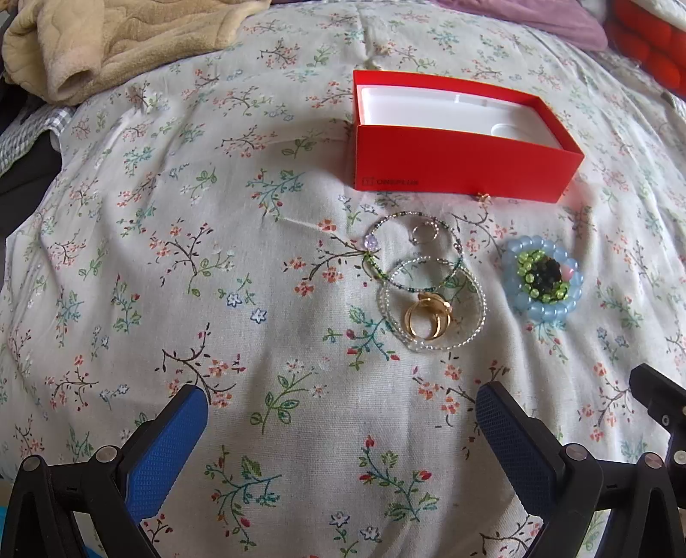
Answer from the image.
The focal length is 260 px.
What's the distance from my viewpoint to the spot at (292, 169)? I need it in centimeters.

Close to 23.1 cm.

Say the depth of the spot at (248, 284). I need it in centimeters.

19.0 cm or so.

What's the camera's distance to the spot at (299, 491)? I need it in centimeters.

13.4 cm or so.

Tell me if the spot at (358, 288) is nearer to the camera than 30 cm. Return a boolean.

True

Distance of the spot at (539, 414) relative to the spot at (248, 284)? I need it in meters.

My estimate is 0.193 m.

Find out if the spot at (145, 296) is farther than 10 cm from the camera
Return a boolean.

True

